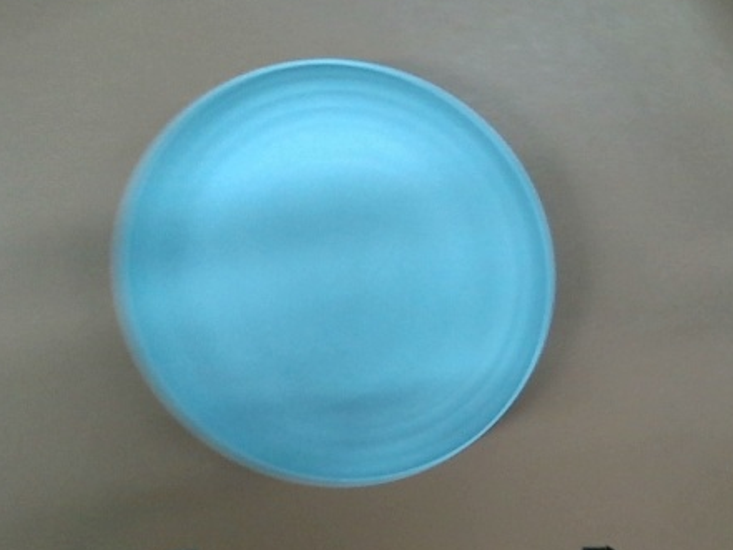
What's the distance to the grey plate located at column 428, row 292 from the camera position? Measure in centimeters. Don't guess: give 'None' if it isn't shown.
None

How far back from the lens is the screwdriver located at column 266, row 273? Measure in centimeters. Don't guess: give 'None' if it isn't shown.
None

So how far away from us is pixel column 323, row 273 in this picture? Measure in centimeters.
~31.2 cm.

What's the z-distance of pixel column 366, row 258 from the camera? Measure in centimeters.
~30.8 cm.

